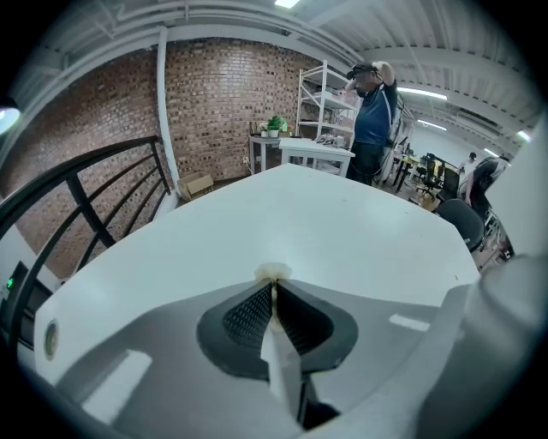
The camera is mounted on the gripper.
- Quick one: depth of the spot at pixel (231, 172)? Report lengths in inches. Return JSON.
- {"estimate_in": 87}
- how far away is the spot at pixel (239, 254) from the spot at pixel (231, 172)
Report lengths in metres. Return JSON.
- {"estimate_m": 2.36}
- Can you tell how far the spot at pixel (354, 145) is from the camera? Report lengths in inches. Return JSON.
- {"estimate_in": 42}
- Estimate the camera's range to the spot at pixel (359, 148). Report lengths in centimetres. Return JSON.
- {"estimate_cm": 101}
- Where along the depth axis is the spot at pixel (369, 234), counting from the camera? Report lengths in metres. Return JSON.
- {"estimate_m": 0.17}
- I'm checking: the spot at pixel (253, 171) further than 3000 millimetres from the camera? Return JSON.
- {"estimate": false}
